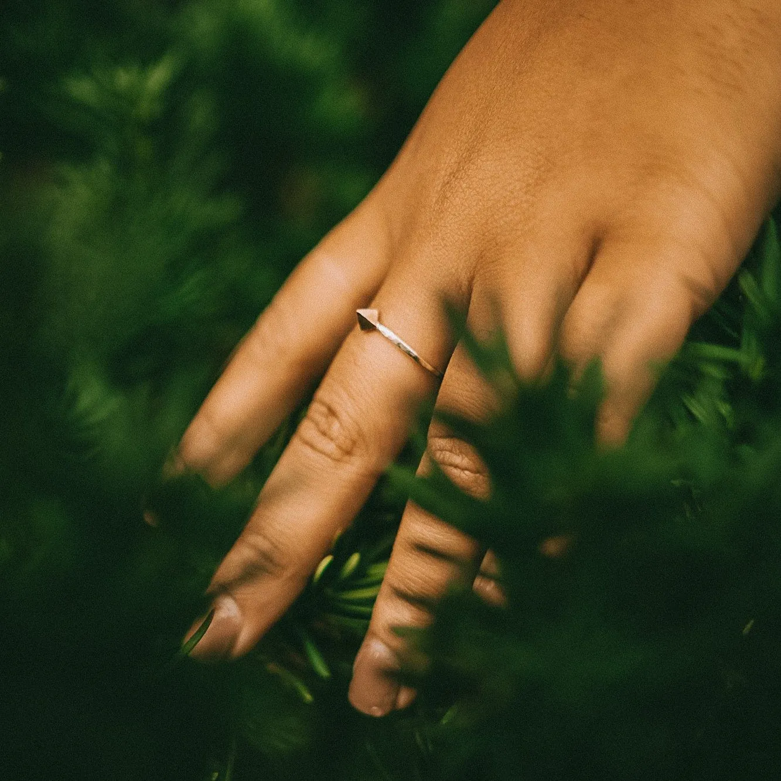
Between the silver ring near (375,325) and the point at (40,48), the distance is 2.7 inches.
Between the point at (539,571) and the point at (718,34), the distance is 4.0 inches.
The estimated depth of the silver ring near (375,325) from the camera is 6.4 inches.
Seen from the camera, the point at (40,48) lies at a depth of 5.6 inches.
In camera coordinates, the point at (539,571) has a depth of 3.3 inches.
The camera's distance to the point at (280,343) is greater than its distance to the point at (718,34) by 1.1 inches.
